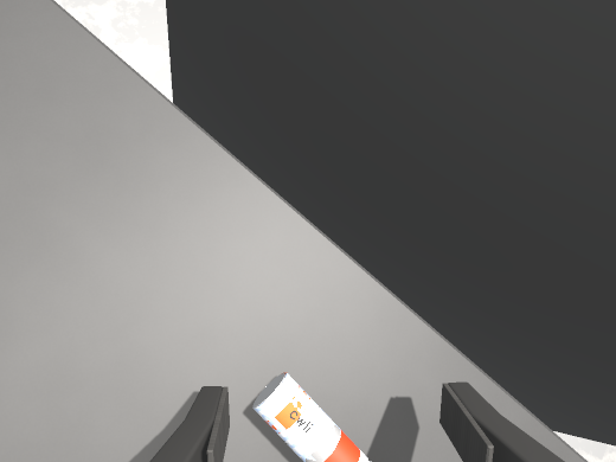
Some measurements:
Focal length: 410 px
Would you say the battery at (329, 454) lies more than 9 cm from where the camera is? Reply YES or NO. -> YES
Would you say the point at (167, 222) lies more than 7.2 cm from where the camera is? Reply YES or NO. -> YES
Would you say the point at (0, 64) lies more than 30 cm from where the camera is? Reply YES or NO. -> NO
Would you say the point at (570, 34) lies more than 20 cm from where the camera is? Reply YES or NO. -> YES
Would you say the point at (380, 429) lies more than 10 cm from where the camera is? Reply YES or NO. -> YES
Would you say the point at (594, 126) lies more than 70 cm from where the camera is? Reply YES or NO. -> NO
